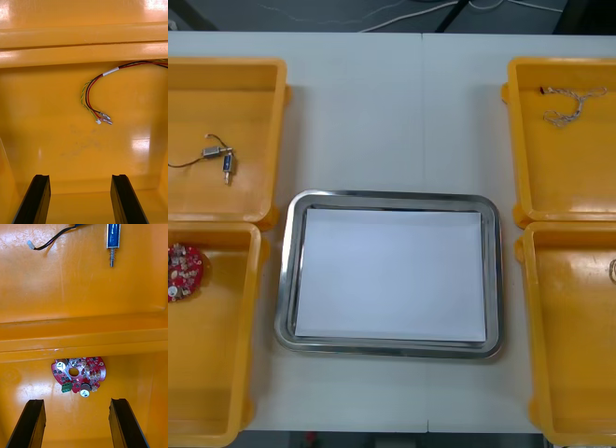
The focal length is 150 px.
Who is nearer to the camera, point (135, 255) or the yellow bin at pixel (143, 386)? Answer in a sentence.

Between the yellow bin at pixel (143, 386) and point (135, 255), the nearer to the camera turns out to be point (135, 255).

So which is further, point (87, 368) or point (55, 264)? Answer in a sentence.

Of point (87, 368) and point (55, 264), the more remote from the camera is point (87, 368).

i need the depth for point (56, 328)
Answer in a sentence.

The distance from the camera to point (56, 328) is 198 millimeters.

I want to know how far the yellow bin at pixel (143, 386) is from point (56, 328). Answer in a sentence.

The vector from the yellow bin at pixel (143, 386) to point (56, 328) has a length of 195 millimeters.

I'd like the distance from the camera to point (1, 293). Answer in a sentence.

The photo places point (1, 293) at a depth of 212 millimeters.

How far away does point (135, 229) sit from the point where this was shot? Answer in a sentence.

The distance between the lens and point (135, 229) is 192 millimeters.

